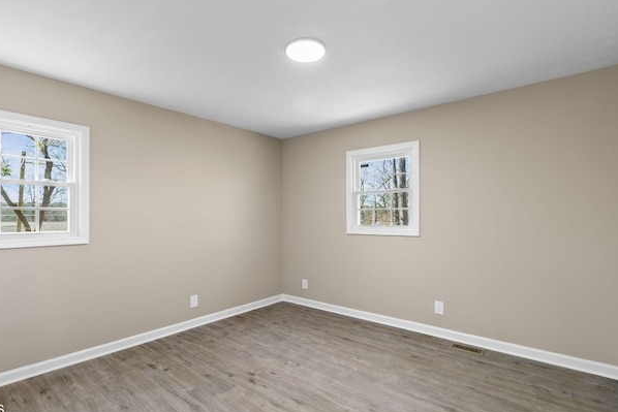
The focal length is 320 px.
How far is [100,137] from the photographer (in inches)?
119

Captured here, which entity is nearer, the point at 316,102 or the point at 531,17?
the point at 531,17

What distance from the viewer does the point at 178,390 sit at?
2398 millimetres

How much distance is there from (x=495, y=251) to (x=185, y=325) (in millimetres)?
3426

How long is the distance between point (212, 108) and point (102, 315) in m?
2.40

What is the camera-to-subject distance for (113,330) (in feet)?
10.1

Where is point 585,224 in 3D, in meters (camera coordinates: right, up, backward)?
(2.34, -0.16, -2.77)

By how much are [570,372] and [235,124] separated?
431 cm

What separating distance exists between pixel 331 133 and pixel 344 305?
92.2 inches

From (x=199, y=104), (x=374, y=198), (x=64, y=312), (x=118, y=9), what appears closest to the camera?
(x=118, y=9)

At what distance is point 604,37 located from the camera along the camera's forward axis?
7.38 feet

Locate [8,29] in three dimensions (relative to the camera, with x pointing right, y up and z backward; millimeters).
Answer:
(-1954, 1149, -2038)

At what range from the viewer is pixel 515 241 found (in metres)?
3.08

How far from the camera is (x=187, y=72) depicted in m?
2.71

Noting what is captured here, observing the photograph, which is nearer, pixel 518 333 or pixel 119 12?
pixel 119 12

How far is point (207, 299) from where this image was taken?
3.91 meters

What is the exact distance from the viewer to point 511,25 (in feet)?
6.84

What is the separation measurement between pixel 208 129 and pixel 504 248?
3557mm

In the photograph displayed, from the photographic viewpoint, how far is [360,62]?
2.56 meters

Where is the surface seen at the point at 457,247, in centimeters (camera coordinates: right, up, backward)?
(156, -44, -341)

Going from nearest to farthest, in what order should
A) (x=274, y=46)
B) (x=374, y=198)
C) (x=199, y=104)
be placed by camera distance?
(x=274, y=46), (x=199, y=104), (x=374, y=198)

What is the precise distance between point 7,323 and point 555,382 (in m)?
4.36

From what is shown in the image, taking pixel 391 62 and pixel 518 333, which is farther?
pixel 518 333
